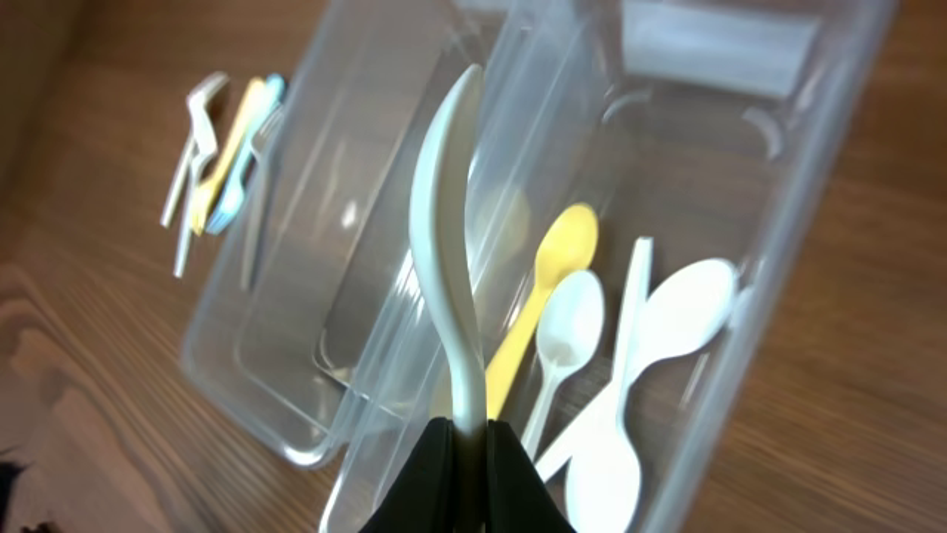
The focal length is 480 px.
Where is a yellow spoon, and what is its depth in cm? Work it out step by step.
Location: (209, 190)
Edge pixels: (190, 228), (257, 78)
Size in the image = √((257 − 190)² + (228 − 78)²) = 164 px
Actual size ≈ 15.6 cm
Depth = focal length × actual size ÷ size in the image = 480 × 15.6 ÷ 164 = 45.7 cm
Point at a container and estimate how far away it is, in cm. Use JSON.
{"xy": [666, 111], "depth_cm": 29.0}
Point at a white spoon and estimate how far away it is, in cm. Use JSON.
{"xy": [573, 313], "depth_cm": 28.1}
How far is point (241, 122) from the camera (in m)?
0.454
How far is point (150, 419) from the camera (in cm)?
42.9
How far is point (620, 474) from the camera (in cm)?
24.9
